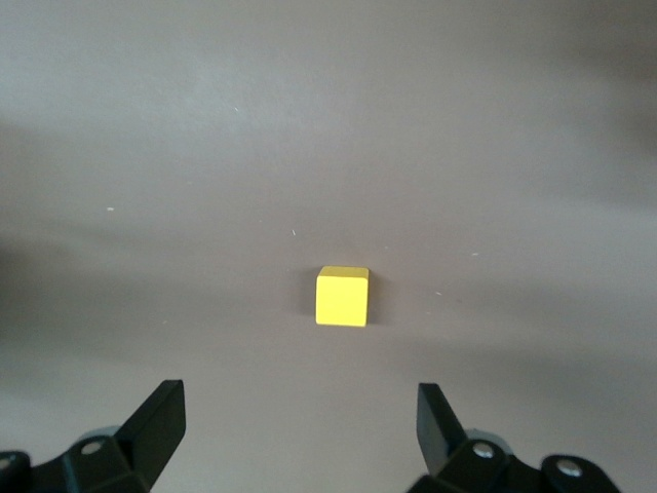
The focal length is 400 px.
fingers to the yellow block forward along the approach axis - 23 cm
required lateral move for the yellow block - right
